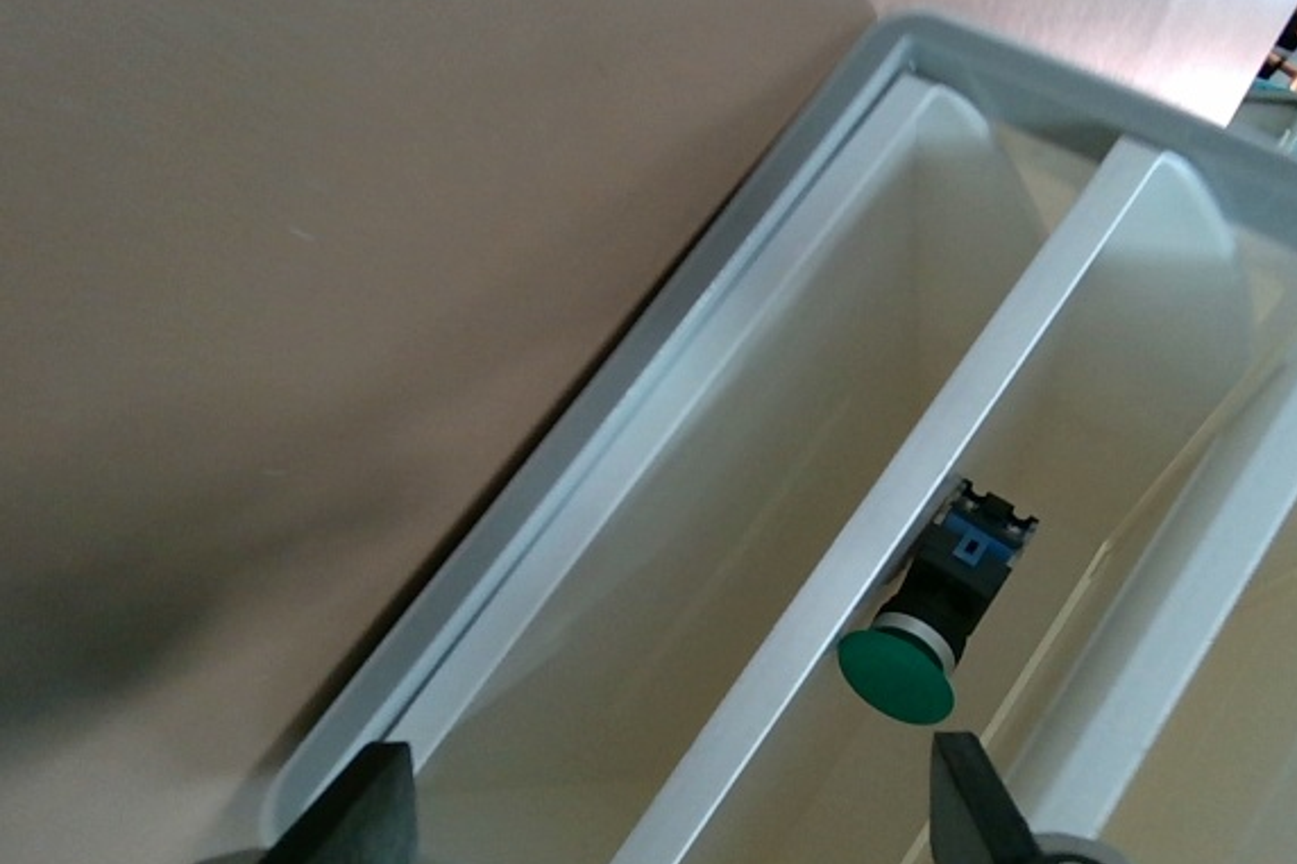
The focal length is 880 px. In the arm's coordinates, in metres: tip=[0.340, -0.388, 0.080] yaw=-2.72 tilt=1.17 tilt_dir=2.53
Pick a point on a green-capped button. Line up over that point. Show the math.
Green-capped button: pixel (917, 640)
Where the gripper would land: (376, 493)
Offset right in the picture ≈ 0.070 m
Offset up in the picture ≈ -0.058 m
Picture right, in the arm's axes = (cos(yaw), sin(yaw)) = (cos(-2.72), sin(-2.72)) = (-0.912, -0.409)
Picture up, in the arm's axes = (-sin(yaw), cos(yaw)) = (0.409, -0.912)
Move = offset right × picture right + offset up × picture up = 0.070 × (-0.912, -0.409) + (-0.058) × (0.409, -0.912) = (-0.088, 0.024) m
Goal = tip + move = (0.340, -0.388) + (-0.088, 0.024) = (0.252, -0.364) m
Distance to move = √((-0.088)² + 0.024²) = 0.091 m
Lined up before moving (within 0.02 m)? 0.091 ≥ 0.02, so no
